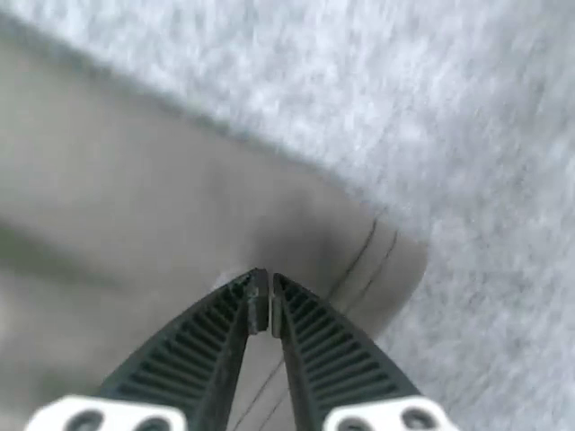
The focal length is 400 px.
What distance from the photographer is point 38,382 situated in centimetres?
13.1

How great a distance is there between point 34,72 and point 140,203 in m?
0.045

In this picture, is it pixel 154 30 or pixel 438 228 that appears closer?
pixel 154 30

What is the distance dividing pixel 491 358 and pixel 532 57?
106mm

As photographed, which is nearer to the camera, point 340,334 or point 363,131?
point 340,334

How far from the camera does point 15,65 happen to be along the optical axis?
109 mm

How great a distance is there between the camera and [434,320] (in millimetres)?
146

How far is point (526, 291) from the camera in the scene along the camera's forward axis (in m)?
0.147

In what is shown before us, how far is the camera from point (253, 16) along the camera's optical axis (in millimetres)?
112

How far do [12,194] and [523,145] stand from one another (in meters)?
0.154

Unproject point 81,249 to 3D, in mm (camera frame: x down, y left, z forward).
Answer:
(10, 64, 120)

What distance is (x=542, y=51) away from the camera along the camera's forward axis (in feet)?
0.402

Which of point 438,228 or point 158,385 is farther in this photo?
point 438,228

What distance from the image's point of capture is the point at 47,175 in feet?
0.371

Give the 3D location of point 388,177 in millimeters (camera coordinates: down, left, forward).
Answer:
(-12, -29, 129)

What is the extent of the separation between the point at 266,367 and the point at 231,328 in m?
0.039

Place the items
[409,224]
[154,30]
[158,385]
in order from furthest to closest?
[409,224], [154,30], [158,385]

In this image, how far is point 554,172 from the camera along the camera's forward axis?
135 millimetres

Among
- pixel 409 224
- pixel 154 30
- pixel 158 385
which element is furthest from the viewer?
pixel 409 224

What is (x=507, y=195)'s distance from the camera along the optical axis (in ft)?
0.443

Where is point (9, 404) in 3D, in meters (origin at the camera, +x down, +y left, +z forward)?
(0.062, 0.095, 0.132)

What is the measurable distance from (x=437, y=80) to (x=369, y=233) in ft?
0.166

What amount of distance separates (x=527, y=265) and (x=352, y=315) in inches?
2.58
